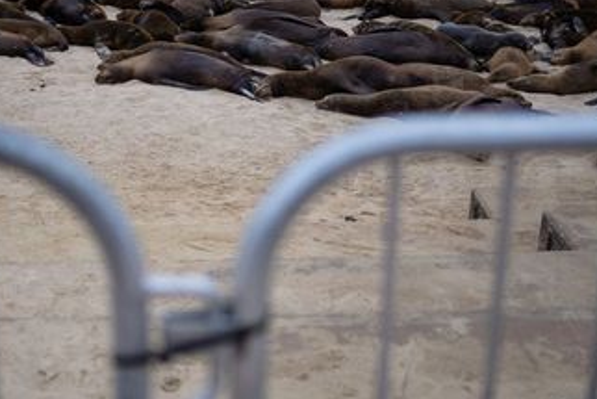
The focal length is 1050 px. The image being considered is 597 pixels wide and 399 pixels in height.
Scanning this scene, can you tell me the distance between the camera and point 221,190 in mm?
7139

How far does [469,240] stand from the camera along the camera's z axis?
6.21 metres

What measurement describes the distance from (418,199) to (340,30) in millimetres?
4095

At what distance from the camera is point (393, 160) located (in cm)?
201

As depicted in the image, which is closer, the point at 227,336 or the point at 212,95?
the point at 227,336

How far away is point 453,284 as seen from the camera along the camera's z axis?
4.94m

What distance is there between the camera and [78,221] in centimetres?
631

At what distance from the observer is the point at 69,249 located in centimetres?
576

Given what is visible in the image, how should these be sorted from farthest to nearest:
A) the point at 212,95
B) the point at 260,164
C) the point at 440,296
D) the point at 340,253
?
the point at 212,95 > the point at 260,164 > the point at 340,253 > the point at 440,296

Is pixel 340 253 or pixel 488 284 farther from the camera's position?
pixel 340 253

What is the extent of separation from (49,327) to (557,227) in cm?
299

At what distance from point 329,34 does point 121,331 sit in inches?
359

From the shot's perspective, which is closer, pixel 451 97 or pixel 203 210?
pixel 203 210

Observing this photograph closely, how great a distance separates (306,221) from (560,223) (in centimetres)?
149

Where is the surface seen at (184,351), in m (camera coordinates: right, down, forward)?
(-0.20, 0.26, 1.79)

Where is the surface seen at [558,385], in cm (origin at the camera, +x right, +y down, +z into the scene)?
(95, 68, 393)

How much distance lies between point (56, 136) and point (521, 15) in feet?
20.8

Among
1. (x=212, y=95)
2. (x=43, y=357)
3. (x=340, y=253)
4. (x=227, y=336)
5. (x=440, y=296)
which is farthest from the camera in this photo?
(x=212, y=95)

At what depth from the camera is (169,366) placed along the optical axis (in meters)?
3.89

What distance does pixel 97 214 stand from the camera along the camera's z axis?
1.75 meters

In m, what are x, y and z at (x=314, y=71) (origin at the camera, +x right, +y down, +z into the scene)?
(0.14, -1.15, 9.51)

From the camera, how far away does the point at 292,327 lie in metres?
4.21

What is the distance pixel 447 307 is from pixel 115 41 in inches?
267
